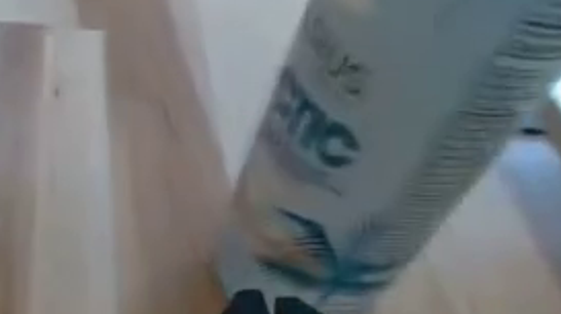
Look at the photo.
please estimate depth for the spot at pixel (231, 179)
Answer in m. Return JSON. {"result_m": 0.250}
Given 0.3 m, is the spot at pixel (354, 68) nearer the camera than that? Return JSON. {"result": true}
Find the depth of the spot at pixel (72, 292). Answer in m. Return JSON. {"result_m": 0.198}
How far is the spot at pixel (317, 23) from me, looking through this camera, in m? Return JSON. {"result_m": 0.157}
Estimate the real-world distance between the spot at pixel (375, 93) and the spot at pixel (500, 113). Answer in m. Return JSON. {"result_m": 0.028}
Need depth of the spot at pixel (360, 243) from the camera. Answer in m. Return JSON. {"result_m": 0.183}
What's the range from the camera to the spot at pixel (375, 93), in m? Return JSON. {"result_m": 0.153}
